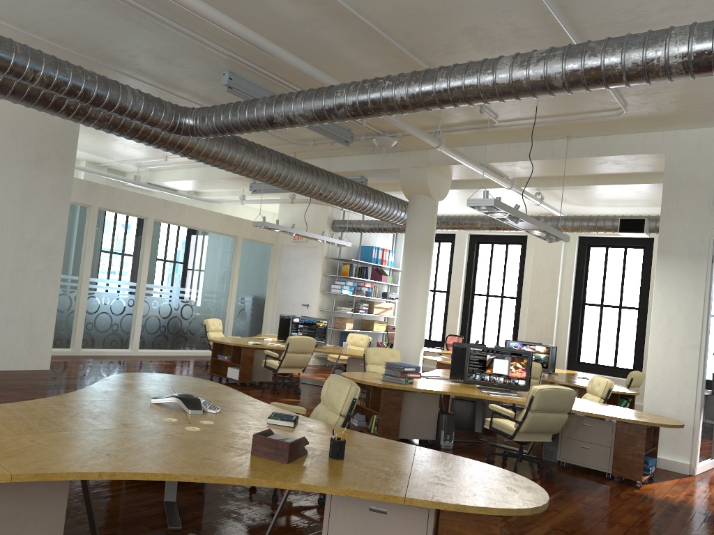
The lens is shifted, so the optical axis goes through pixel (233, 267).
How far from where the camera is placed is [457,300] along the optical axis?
55.9 feet

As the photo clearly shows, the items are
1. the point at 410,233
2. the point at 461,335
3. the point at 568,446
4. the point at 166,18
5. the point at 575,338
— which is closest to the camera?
the point at 166,18

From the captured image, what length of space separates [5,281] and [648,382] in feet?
30.2

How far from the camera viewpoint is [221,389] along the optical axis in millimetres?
5617

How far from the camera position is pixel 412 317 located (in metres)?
10.8

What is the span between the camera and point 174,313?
47.1 ft

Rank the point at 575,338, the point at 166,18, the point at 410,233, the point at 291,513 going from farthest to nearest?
the point at 575,338 > the point at 410,233 > the point at 166,18 > the point at 291,513

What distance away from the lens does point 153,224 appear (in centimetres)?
1363

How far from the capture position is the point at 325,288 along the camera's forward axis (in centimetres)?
1591

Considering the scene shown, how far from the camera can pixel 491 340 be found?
2242 cm

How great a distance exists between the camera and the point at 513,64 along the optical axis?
468 cm

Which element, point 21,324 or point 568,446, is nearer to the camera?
point 568,446

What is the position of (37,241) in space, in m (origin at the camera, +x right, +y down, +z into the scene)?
(-3.16, -0.42, 9.96)

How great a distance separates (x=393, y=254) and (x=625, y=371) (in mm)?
6158

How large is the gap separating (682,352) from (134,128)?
294 inches

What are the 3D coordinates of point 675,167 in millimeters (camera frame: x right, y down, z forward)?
(5849, -1325, 8186)

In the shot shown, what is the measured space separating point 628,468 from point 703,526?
1.23 metres

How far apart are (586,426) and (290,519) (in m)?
4.53

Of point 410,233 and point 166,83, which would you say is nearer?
point 166,83

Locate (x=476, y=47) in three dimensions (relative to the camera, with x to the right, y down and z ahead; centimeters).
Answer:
(252, -228, 640)

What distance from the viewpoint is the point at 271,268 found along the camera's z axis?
16718 mm

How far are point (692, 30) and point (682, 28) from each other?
0.27 ft
